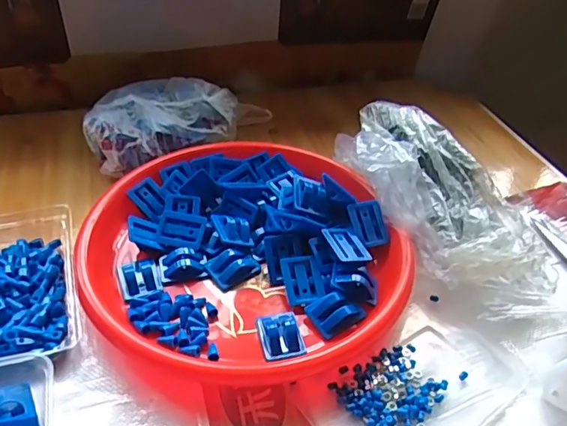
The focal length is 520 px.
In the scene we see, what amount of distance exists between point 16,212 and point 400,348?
0.403 meters

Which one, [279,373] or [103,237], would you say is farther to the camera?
[103,237]

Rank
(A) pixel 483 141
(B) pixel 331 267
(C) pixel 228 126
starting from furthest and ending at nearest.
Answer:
1. (A) pixel 483 141
2. (C) pixel 228 126
3. (B) pixel 331 267

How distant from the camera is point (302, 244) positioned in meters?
0.488

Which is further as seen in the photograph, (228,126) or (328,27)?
(328,27)

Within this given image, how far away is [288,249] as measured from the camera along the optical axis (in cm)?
48.7

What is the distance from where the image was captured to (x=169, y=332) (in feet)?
1.406

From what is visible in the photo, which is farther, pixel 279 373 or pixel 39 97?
pixel 39 97

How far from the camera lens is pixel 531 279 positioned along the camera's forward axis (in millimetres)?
468

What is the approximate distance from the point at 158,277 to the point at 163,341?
0.242ft

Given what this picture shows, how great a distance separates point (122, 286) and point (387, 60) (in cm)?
56.9

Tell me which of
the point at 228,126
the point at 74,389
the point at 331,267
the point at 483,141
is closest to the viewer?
the point at 74,389

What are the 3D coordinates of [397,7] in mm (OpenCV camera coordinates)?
(168, -303, 772)

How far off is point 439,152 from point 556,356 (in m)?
0.223

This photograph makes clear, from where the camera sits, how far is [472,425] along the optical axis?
1.253 ft

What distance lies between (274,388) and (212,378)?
4.8 centimetres

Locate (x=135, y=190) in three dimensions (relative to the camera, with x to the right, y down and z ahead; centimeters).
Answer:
(-15.3, -2.3, 54.0)

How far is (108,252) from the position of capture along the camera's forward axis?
0.477 meters

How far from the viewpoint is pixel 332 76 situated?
0.825 m

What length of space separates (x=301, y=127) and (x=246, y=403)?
0.410 m

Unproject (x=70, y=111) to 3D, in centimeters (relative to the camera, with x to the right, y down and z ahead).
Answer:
(-29.4, -14.0, 72.1)

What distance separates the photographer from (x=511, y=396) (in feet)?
1.315

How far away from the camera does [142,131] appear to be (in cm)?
58.6
